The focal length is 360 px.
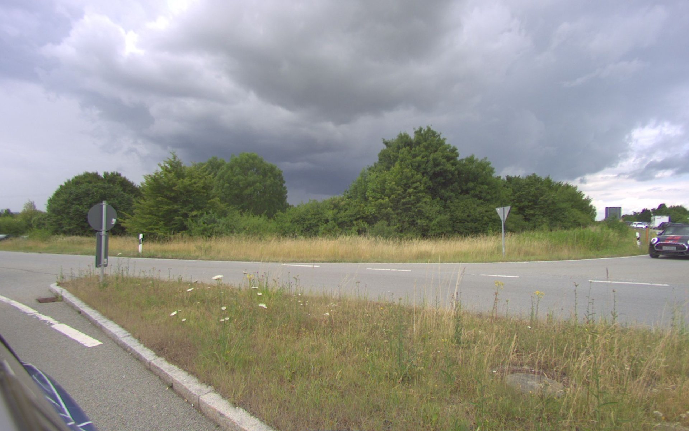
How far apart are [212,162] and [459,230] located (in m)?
26.5

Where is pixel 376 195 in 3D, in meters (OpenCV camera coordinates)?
(2.88, -1.42, 27.83)

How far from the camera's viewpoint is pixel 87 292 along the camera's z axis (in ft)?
20.7

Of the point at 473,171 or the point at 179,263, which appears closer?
the point at 179,263

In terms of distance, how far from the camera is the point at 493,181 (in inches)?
1181

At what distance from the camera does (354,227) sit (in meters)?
26.8

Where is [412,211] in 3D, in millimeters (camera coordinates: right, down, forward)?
(5543, -242, 27118)

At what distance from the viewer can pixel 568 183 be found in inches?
1770

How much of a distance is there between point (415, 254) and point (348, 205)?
12.2 metres

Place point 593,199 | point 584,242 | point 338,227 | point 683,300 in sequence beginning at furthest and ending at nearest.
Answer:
point 593,199 > point 338,227 > point 584,242 > point 683,300

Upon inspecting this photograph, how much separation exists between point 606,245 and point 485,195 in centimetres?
1019

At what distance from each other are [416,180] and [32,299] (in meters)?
25.0

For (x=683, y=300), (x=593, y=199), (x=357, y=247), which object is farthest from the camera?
(x=593, y=199)

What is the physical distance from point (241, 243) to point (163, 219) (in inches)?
456

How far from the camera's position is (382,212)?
26818 millimetres

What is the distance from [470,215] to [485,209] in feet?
4.38

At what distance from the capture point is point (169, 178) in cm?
2508

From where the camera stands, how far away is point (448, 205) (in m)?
28.9

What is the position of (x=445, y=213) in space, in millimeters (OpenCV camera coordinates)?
(8488, -70, 28602)

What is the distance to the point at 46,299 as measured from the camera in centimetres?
661

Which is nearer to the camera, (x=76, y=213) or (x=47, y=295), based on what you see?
(x=47, y=295)

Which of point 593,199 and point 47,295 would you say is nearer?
point 47,295

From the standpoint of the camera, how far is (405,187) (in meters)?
28.5
